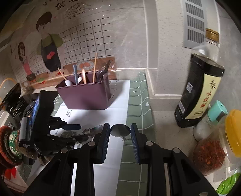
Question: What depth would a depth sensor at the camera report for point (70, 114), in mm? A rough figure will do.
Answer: 319

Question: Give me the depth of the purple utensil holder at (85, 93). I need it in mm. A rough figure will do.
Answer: 274

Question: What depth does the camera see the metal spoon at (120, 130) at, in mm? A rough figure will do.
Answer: 134

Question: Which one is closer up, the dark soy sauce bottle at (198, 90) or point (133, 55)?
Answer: dark soy sauce bottle at (198, 90)

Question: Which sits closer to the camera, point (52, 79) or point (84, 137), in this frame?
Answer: point (84, 137)

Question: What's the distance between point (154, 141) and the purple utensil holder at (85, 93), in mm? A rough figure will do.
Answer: 236

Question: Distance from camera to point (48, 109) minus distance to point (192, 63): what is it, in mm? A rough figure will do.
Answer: -23

